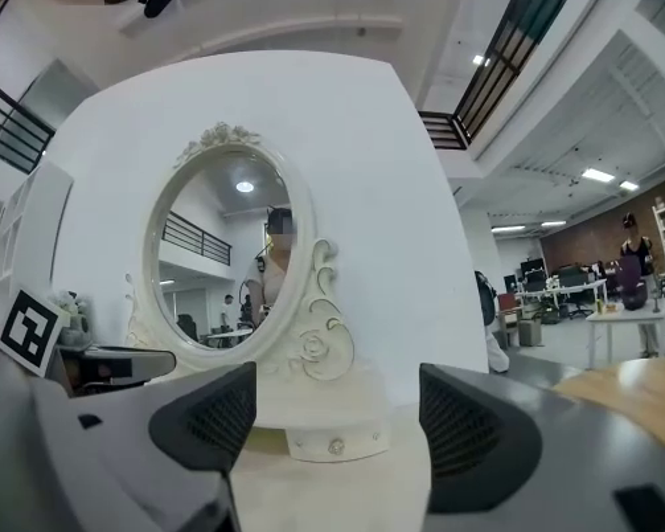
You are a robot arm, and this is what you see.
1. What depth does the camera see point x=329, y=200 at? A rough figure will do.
Roughly 19 in.
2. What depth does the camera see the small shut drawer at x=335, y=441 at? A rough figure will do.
Roughly 10 in.
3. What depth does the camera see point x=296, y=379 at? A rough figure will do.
Roughly 15 in.
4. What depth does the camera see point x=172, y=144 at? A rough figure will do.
Roughly 20 in.
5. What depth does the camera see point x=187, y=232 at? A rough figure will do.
Roughly 20 in.
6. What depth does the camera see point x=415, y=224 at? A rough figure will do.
Roughly 19 in.
